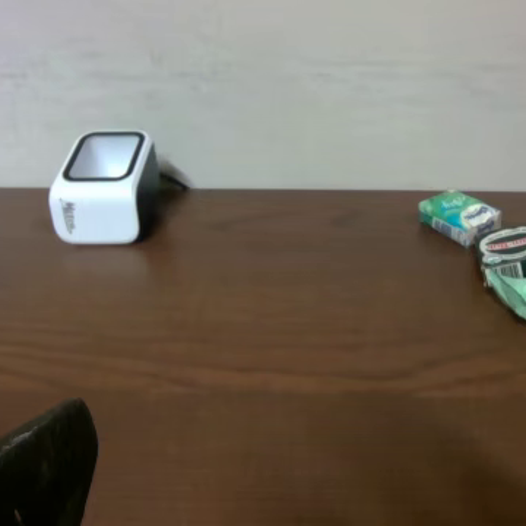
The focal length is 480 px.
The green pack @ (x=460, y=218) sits 440 mm from the gripper's fingertips.
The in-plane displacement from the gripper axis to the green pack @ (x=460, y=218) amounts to 140 mm to the right and 97 mm down.
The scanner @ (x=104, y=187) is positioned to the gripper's left.
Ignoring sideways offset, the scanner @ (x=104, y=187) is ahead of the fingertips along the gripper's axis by 373 mm.
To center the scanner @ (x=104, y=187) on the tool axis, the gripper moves 217 mm to the left and 54 mm down.
